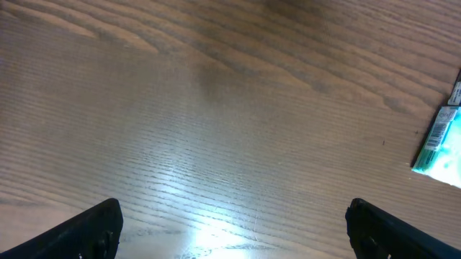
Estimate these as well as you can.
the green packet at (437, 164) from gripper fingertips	250 millimeters
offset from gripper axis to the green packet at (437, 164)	right by 208 millimeters, then down by 62 millimeters
